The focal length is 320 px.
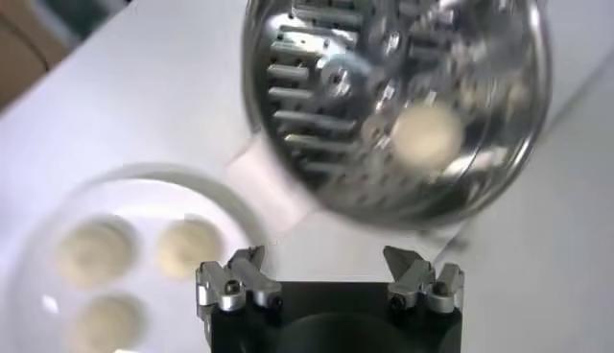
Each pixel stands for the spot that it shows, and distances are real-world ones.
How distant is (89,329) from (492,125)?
0.566 m

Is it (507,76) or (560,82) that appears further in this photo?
(560,82)

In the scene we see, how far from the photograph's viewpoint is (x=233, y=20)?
0.451 m

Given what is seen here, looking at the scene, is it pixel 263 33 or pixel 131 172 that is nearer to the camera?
pixel 263 33

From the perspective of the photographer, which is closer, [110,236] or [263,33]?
[263,33]

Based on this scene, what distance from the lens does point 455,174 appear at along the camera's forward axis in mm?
344

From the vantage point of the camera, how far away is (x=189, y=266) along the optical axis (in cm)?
43.5

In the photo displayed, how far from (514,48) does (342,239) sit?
32.9 centimetres

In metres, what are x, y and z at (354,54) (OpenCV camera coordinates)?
(0.048, -0.134, 0.339)

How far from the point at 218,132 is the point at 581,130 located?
2.107ft

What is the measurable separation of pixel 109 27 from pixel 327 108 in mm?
327

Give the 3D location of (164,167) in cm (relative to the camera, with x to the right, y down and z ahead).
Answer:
(-20.3, -1.5, 43.6)

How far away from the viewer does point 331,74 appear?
0.335 meters

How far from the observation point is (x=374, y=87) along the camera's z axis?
346 millimetres

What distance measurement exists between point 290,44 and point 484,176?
0.793 feet

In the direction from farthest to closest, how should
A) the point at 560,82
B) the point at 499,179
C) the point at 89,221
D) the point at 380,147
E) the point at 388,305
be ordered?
the point at 560,82, the point at 89,221, the point at 380,147, the point at 499,179, the point at 388,305

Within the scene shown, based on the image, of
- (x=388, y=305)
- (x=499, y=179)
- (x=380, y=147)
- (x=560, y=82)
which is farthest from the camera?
(x=560, y=82)

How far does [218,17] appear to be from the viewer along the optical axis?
0.447 metres

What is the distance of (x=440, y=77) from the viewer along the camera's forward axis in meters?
0.360

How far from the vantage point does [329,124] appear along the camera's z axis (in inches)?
13.32

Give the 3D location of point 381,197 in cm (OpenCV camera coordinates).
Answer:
(7.6, 2.0, 33.5)

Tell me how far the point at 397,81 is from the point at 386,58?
0.028m

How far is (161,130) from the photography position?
1.424 ft
